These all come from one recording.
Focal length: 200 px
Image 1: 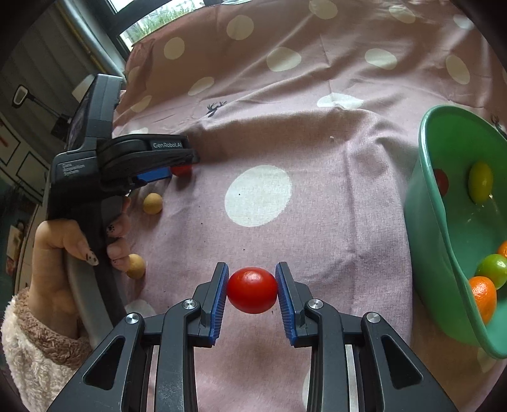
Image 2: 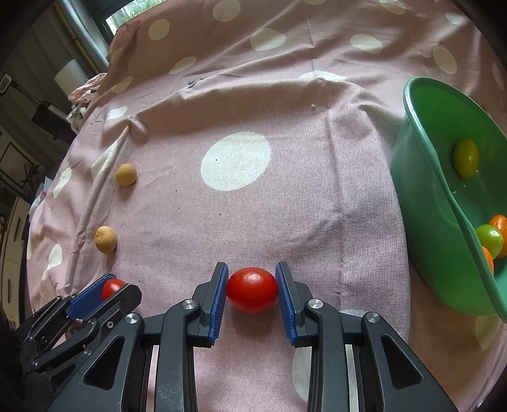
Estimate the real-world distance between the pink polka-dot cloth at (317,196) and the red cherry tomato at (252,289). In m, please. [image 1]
0.10 meters
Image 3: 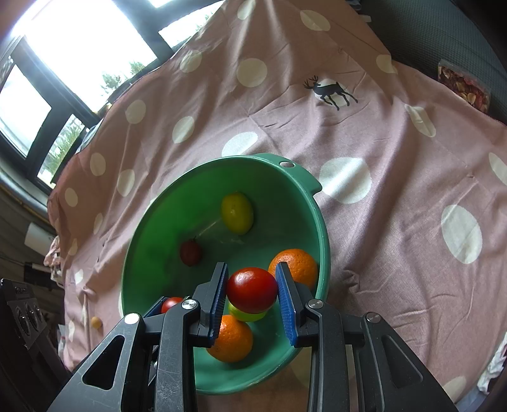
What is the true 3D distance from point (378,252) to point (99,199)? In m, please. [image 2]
0.26 meters
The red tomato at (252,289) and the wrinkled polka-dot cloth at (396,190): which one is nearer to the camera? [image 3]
the red tomato
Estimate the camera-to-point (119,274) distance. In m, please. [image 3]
0.30 meters
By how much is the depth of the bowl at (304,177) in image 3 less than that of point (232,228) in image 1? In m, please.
0.04 meters
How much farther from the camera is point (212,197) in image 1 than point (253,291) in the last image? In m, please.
0.11 meters
